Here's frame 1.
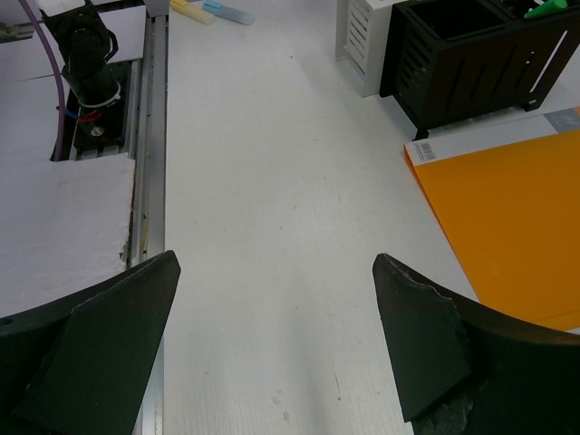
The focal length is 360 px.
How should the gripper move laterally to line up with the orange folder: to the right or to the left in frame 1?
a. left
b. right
b

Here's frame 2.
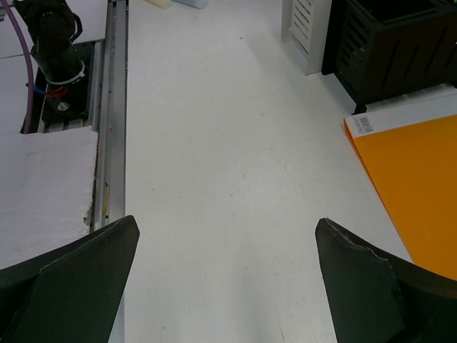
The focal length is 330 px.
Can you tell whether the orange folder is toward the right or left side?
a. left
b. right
b

